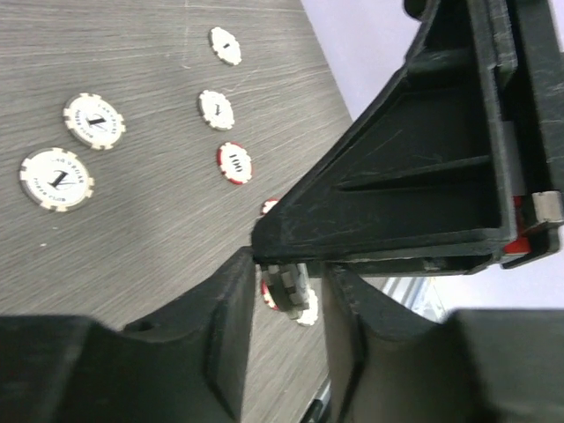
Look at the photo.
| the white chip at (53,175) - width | 3.6 cm |
